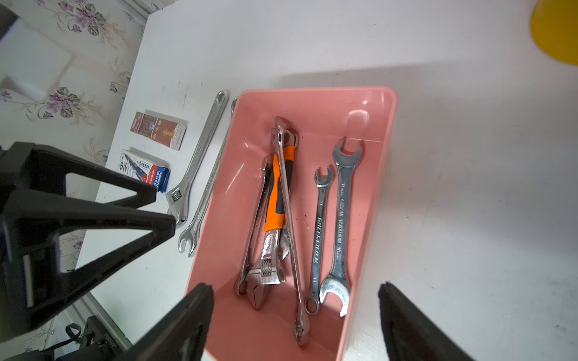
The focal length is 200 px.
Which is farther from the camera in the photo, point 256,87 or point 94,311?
point 94,311

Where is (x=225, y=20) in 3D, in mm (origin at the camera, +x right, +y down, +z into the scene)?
(-128, -303, 413)

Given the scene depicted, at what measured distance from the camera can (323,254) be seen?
0.230 metres

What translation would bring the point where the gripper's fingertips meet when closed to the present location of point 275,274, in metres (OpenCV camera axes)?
(-0.016, 0.053, 0.142)

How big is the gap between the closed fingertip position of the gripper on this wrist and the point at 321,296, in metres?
0.145

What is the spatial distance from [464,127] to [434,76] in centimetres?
5.9

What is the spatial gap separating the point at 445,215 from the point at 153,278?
0.452 m

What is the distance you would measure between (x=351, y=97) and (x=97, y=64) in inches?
29.38

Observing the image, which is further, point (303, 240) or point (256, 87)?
point (256, 87)

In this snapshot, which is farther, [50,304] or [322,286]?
[322,286]

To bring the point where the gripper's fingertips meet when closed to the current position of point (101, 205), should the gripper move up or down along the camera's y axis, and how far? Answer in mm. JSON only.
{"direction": "up", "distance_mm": 36}

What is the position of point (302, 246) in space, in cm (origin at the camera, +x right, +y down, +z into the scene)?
(1.6, 7.5, 24.3)

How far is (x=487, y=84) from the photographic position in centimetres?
18.8

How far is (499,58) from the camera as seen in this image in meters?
0.188

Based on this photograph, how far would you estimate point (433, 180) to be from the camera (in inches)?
7.65

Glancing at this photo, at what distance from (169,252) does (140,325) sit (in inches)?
5.24

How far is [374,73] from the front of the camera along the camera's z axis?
0.242 metres

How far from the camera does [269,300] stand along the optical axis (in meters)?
0.248

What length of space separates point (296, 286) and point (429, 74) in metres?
0.257

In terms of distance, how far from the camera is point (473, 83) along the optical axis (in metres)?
0.194

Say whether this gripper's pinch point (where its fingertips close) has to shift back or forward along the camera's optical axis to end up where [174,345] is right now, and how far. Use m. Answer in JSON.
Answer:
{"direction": "back", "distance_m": 0.026}

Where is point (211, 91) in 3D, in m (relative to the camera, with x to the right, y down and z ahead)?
(-0.149, -0.160, 0.391)

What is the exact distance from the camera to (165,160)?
42.1 cm

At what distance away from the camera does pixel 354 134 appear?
225mm

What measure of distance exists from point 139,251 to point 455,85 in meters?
0.307

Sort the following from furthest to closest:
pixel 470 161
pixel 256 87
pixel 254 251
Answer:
1. pixel 256 87
2. pixel 254 251
3. pixel 470 161

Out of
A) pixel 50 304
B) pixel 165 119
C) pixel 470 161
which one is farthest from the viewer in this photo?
pixel 165 119
